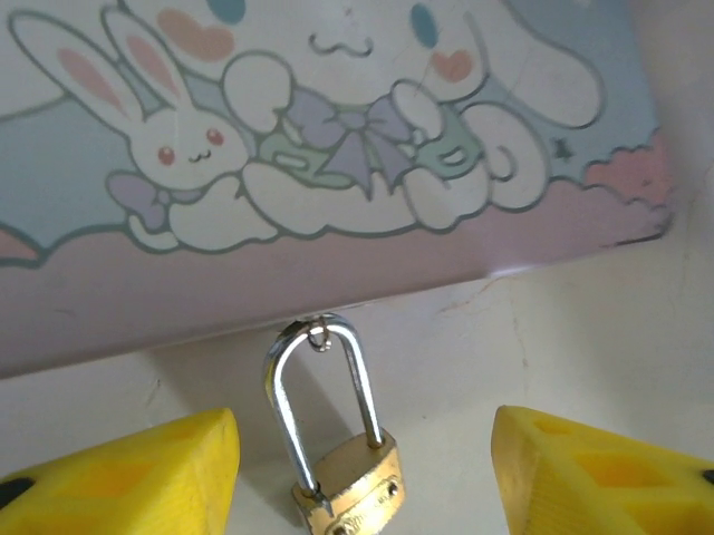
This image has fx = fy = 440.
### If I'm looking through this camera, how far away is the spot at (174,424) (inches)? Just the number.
3.3

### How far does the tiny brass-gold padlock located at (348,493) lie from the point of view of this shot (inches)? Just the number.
4.2

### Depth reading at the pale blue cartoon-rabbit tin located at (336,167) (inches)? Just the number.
2.5

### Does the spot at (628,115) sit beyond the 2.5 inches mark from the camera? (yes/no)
Yes

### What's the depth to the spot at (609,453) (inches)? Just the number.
2.8

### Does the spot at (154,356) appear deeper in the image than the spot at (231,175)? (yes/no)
Yes

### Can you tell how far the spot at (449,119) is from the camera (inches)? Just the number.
2.9

